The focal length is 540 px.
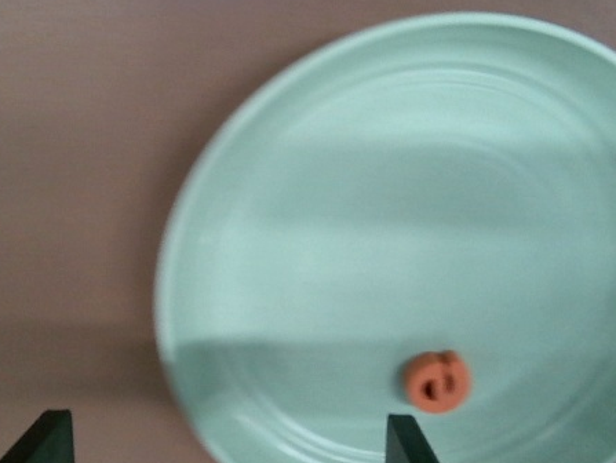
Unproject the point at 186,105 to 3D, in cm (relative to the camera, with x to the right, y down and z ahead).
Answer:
(-4.3, -4.5, 18.6)

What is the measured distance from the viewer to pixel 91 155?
18.8 cm

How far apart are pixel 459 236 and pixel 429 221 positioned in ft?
0.04

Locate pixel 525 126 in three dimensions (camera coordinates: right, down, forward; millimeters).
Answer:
(76, -37, 193)

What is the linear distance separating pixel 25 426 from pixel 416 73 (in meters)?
0.21

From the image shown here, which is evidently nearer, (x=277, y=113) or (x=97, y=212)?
(x=277, y=113)

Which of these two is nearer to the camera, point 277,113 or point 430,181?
point 277,113

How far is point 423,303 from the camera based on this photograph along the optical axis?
0.21 meters

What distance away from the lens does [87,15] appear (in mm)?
175

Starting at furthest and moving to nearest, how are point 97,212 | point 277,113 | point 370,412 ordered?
point 370,412 → point 97,212 → point 277,113

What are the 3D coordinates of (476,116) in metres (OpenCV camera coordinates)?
(0.059, -0.040, 0.192)

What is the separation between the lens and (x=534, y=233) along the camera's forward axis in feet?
0.68

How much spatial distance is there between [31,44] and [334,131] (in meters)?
0.11

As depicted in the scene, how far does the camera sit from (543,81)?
0.18m

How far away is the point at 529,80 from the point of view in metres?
0.18

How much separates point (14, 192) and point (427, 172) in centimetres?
15.2

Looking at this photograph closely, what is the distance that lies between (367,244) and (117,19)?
119mm

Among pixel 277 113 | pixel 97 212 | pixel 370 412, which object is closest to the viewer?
pixel 277 113

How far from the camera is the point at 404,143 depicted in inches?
7.60

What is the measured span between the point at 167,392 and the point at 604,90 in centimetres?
19.6

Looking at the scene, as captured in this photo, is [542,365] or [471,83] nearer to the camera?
[471,83]

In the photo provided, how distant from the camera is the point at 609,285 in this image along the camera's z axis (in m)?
0.21

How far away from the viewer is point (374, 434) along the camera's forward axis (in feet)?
0.74
